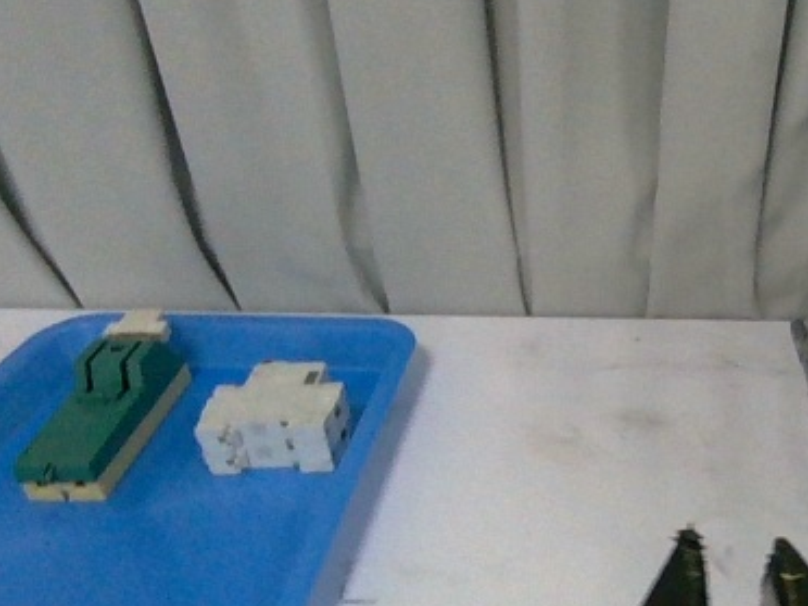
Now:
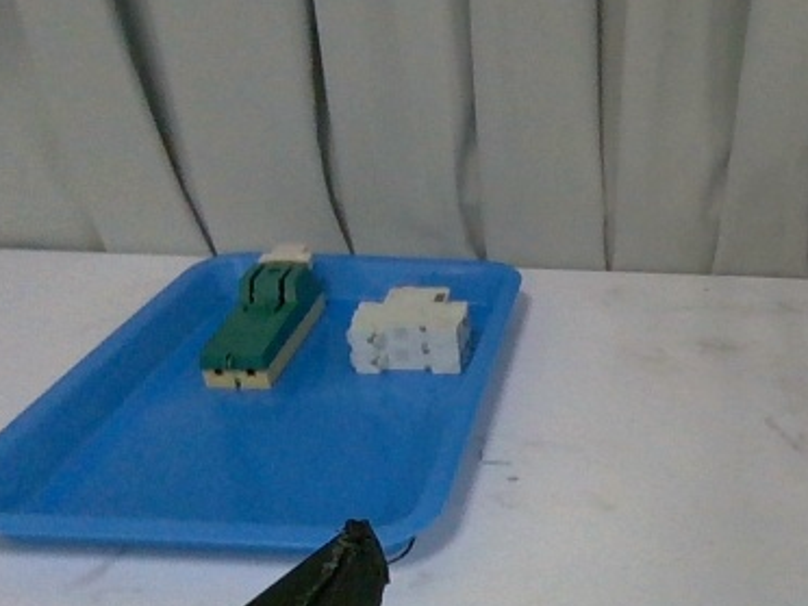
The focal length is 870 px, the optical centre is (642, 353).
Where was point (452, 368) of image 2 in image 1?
[324, 465]
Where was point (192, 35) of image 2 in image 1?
[3, 67]
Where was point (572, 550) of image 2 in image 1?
out of view
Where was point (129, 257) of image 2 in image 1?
out of view
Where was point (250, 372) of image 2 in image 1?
[79, 483]
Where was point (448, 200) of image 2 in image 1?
[333, 247]
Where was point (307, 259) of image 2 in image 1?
[161, 329]
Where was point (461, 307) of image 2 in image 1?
[335, 390]
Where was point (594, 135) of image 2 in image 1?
[494, 171]
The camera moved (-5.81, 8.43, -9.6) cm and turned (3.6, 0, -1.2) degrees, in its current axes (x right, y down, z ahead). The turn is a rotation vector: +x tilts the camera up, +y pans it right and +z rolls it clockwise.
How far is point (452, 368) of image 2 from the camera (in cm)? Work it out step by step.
Same point in image 1: (324, 465)
Lens distortion: small
Corrected for the turn = (324, 465) rotated by (-3.6, 0, 1.2) degrees = (318, 514)
Shift in y = 514 - 368 = 146 px
Pixels from centre = 514 - 353 = 161 px
Depth = (focal length * move down - pixels from centre * move ahead) / shift = (870 * 8.43 - 161 * (-9.6)) / 146 = (7334.1 - (-1545.6)) / 146 = 8879.7 / 146 = 60.8 cm
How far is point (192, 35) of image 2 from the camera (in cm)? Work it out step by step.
Same point in image 1: (3, 67)
Lens distortion: too large to triangulate
Depth ≈ 64.0 cm
